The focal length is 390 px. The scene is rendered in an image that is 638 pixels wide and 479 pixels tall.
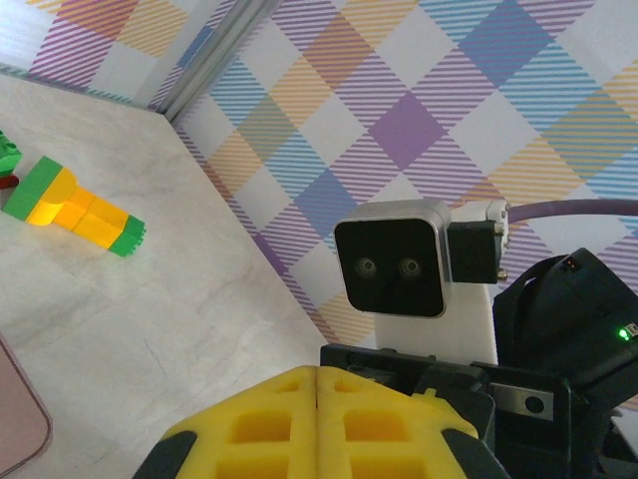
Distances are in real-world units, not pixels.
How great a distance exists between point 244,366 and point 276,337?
0.283 ft

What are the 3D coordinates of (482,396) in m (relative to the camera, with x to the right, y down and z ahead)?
(0.055, 0.050, 0.126)

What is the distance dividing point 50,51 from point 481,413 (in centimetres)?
64.4

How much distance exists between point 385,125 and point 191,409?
0.485m

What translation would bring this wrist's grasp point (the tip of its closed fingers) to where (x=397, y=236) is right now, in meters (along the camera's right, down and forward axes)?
(0.031, -0.037, 0.054)

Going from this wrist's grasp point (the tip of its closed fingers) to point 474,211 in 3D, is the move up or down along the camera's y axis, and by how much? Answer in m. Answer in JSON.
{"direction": "up", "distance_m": 0.047}

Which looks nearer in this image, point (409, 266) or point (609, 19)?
point (409, 266)

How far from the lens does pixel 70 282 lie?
0.357 metres

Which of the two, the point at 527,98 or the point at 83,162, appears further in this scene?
the point at 527,98

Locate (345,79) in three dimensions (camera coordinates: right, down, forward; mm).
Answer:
(52, -263, 637)

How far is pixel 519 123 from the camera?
1.814 feet

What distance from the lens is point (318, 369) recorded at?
0.285 ft

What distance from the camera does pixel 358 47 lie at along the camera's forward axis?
2.046 feet

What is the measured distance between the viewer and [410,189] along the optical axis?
61.9 centimetres

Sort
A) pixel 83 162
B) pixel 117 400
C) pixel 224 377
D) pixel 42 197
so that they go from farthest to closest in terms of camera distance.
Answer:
1. pixel 83 162
2. pixel 224 377
3. pixel 42 197
4. pixel 117 400

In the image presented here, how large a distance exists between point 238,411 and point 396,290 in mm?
97

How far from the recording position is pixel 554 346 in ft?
0.620

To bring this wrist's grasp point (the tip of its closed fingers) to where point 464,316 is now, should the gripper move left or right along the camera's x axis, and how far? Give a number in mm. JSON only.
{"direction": "right", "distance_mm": 59}

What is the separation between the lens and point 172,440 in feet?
0.200

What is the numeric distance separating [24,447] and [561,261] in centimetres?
28.5

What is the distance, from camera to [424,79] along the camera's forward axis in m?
0.592

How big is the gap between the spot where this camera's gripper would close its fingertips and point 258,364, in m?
0.405

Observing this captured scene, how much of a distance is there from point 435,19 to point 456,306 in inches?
22.20

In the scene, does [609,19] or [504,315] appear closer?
[504,315]

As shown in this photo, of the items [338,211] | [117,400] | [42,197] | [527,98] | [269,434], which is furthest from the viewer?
[338,211]

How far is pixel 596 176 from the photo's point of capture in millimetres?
530

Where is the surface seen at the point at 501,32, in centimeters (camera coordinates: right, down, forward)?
(26.6, -29.4, 54.7)
